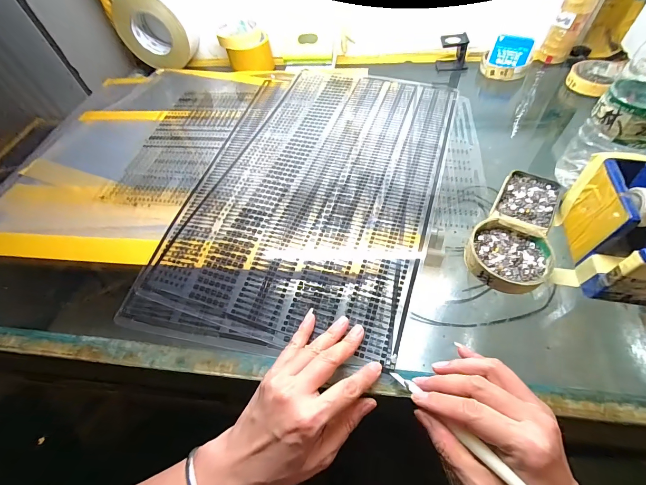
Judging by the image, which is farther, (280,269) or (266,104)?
(266,104)

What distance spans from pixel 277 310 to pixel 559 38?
0.676m

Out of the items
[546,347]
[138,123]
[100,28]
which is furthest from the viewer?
[100,28]

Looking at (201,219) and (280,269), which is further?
(201,219)

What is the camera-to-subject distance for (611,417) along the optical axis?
0.240 metres

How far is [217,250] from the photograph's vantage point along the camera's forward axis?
359mm

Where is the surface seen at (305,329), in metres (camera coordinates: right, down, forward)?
(-0.017, 0.085, 0.293)

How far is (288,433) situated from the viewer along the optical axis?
0.219 meters

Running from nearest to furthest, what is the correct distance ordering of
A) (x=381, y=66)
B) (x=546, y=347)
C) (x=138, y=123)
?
(x=546, y=347), (x=138, y=123), (x=381, y=66)

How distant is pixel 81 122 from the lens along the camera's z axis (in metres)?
0.548

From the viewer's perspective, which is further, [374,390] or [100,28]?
[100,28]

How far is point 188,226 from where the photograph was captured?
38.5cm

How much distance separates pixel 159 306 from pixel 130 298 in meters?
0.042

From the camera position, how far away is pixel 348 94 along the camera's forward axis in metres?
0.526

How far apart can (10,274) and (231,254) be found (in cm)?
41.4

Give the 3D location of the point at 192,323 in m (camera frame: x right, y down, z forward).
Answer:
(-0.137, 0.085, 0.320)

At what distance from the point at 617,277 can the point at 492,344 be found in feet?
0.813

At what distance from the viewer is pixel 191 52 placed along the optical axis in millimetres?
662

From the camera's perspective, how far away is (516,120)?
66.8cm

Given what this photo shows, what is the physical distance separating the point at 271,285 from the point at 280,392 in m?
0.119

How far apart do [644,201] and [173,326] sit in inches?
18.27

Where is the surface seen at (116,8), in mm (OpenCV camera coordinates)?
(-394, -447, 584)

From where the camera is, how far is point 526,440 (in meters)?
0.190
